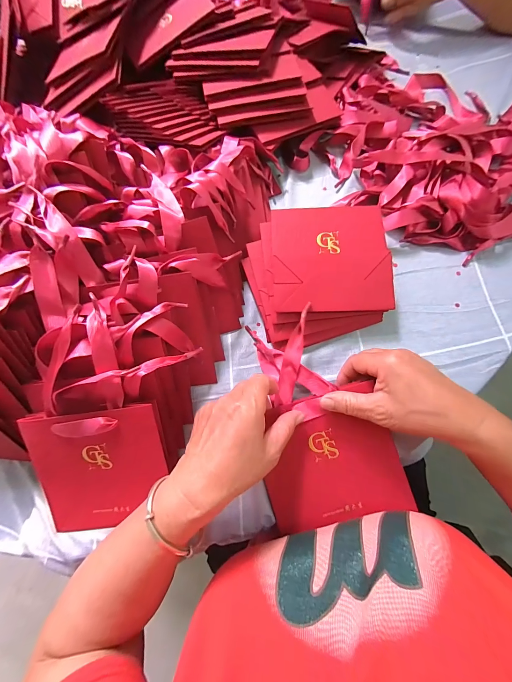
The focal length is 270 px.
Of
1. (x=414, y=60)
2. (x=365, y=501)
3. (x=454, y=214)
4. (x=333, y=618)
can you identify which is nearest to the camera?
(x=333, y=618)

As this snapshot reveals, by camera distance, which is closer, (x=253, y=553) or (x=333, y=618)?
(x=333, y=618)

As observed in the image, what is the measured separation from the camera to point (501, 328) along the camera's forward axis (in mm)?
326

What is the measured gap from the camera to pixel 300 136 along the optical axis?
425 millimetres

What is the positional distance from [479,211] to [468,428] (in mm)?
307

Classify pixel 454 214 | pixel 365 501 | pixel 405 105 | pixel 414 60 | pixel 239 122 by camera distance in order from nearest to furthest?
pixel 365 501, pixel 454 214, pixel 239 122, pixel 405 105, pixel 414 60

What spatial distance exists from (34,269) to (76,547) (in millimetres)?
297

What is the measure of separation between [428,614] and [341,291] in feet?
0.893

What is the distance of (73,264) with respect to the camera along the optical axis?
0.905 feet

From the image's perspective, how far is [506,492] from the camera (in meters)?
0.239

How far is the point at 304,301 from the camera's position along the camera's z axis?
0.313 m

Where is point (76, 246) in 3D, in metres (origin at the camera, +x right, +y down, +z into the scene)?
(-0.182, -0.096, 0.274)

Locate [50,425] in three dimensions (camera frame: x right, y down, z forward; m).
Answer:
(-0.201, 0.083, 0.263)

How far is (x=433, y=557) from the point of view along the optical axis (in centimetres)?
20.1

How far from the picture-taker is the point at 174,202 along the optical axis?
31.9 cm

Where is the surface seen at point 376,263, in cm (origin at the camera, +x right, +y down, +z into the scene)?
(14.2, -9.1, 31.6)

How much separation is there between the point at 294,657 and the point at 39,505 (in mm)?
307

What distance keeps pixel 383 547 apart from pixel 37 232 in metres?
0.418

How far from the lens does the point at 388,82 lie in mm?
476

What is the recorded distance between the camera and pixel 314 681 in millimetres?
162

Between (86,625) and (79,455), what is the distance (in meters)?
0.133

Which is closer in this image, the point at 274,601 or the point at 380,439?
the point at 274,601

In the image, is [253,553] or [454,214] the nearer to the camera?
[253,553]
